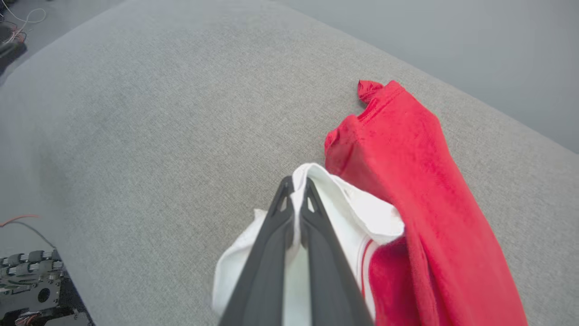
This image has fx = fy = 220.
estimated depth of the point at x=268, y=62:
317 mm
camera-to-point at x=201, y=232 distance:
219 mm
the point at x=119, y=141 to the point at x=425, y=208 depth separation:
79 mm
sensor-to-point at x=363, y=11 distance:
521 mm
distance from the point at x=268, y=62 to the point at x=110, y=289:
325 mm
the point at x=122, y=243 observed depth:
226 mm
